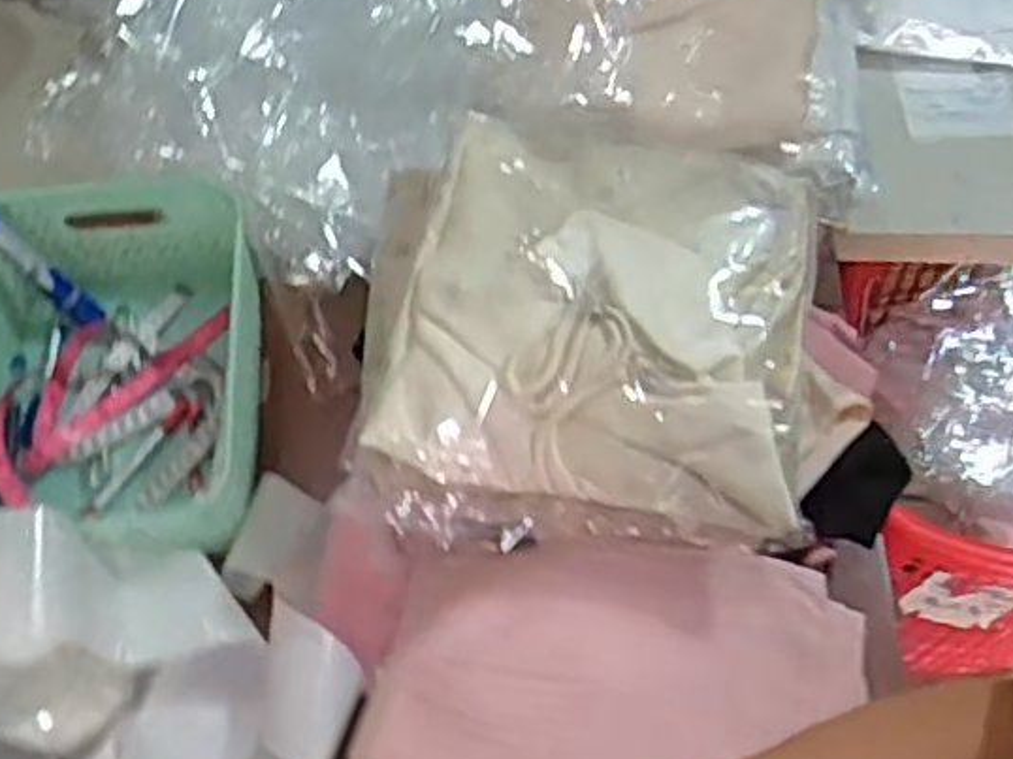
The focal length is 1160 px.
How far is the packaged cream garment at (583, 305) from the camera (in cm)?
68.5
